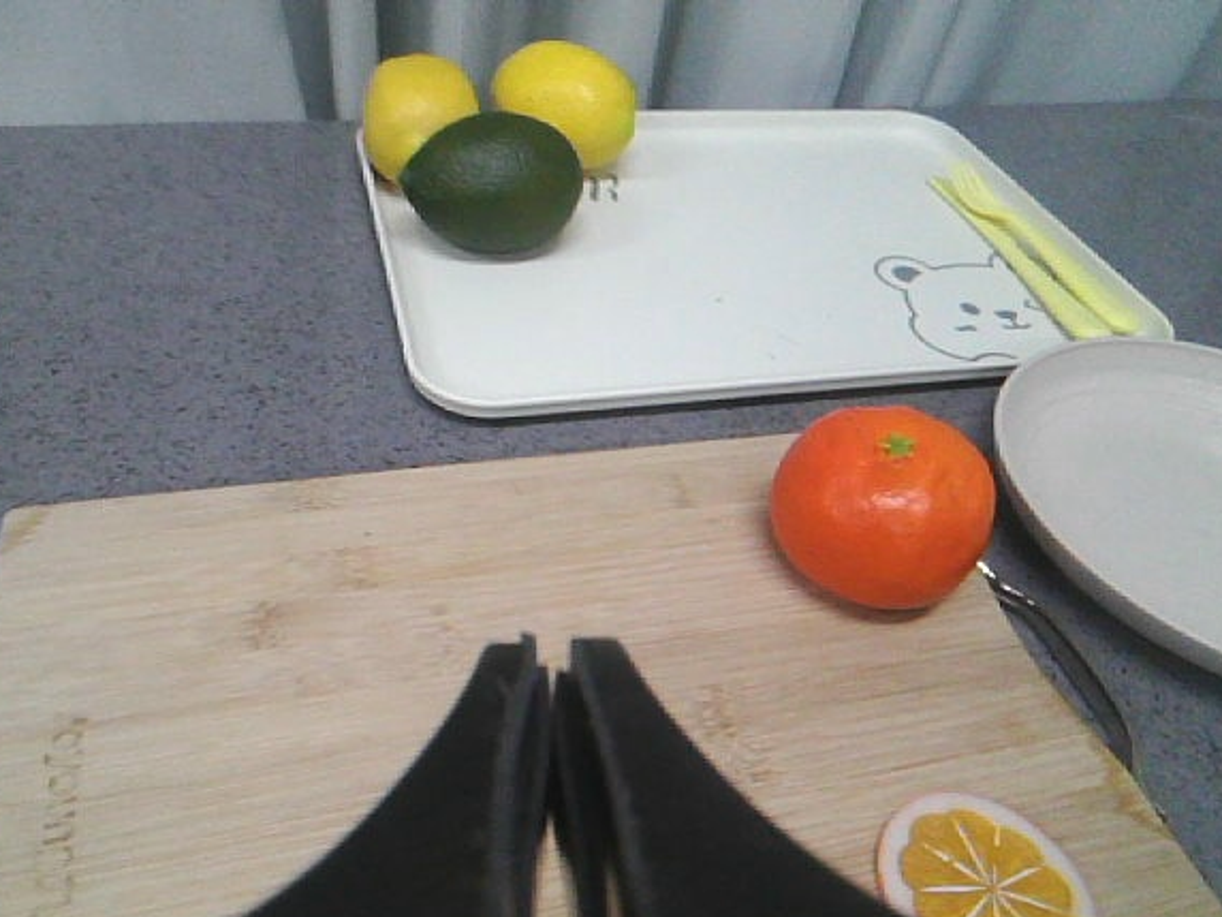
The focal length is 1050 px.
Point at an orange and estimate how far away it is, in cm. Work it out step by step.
Position in the image: (883, 492)
Edges: (781, 464), (983, 545)
Size in the image = √((983 − 781)² + (545 − 464)²) = 218 px
Physical size ≈ 6.8 cm
Depth = focal length × physical size / size in the image = 1050 × 6.8 / 218 = 32.8 cm
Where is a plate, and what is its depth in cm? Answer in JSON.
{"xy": [1116, 426], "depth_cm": 47.1}
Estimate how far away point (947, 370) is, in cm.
47.3
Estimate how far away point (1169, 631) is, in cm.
35.5
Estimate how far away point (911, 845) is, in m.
0.292
